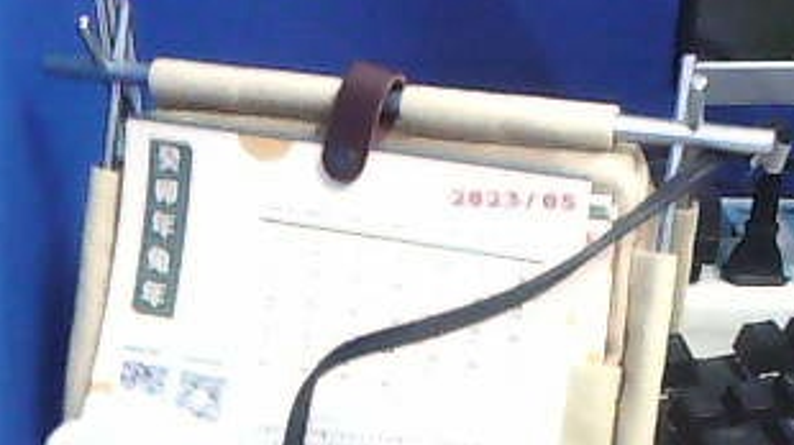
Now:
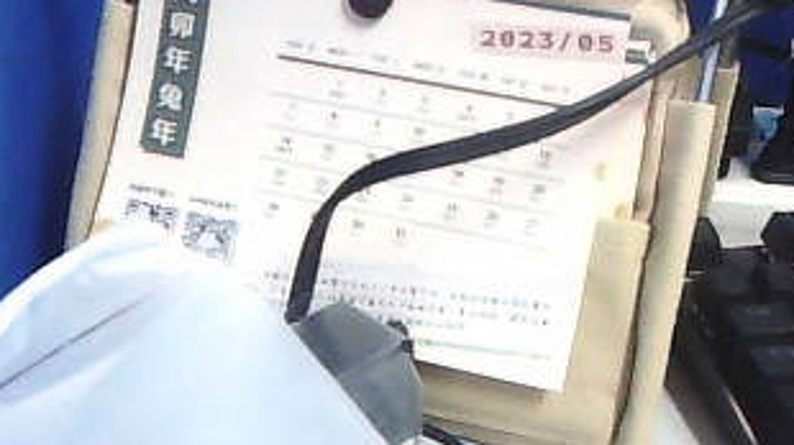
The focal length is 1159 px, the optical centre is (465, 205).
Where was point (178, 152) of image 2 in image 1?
[167, 313]
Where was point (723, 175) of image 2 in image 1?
[695, 285]
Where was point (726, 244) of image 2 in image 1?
[700, 356]
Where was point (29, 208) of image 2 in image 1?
[25, 370]
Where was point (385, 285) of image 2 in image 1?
[372, 434]
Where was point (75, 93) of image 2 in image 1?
[66, 244]
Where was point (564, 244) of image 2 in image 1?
[540, 391]
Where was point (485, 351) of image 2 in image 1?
out of view
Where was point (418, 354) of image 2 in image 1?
out of view
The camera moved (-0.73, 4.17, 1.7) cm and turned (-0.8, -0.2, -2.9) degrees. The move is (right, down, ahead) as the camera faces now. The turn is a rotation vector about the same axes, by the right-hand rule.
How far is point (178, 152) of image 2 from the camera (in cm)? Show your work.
Same point in image 1: (167, 313)
Lens distortion: small
Corrected for the turn = (167, 313) rotated by (0.8, 0.2, 2.9) degrees = (167, 282)
Disparity in y = 282 − 152 = 130 px
Pixels from centre = 282 − 205 = 77 px
Depth = (focal length × move down − pixels from centre × move ahead) / disparity = (1159 × 4.17 − 77 × 1.7) / 130 = (4833.03 − 130.9) / 130 = 4702.13 / 130 = 36.2 cm
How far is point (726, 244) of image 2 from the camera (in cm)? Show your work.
Same point in image 1: (700, 356)
Lens distortion: small
Corrected for the turn = (700, 356) rotated by (0.8, 0.2, 2.9) degrees = (696, 351)
Disparity in y = 351 − 244 = 107 px
Pixels from centre = 351 − 205 = 146 px
Depth = (focal length × move down − pixels from centre × move ahead) / disparity = (1159 × 4.17 − 146 × 1.7) / 107 = (4833.03 − 248.2) / 107 = 4584.83 / 107 = 42.8 cm
